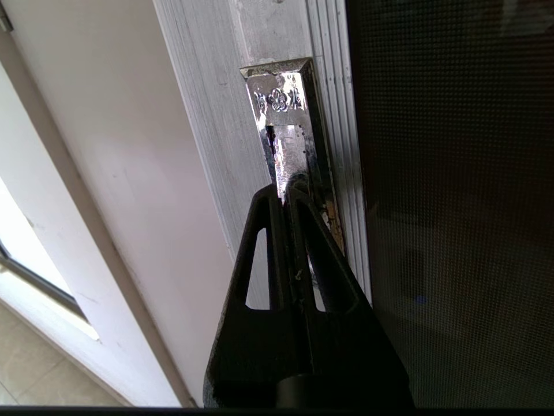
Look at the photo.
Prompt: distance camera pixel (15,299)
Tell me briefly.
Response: About 6.7 feet from the camera.

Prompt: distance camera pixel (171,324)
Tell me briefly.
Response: About 2.8 feet from the camera.

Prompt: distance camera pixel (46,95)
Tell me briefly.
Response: About 2.1 feet from the camera.

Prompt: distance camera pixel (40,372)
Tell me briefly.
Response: About 6.2 feet from the camera.

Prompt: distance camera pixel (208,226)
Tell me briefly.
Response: About 1.8 feet from the camera.

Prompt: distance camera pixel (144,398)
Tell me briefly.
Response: About 4.3 feet from the camera.

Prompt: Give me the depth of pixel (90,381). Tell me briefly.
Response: About 5.8 feet from the camera.

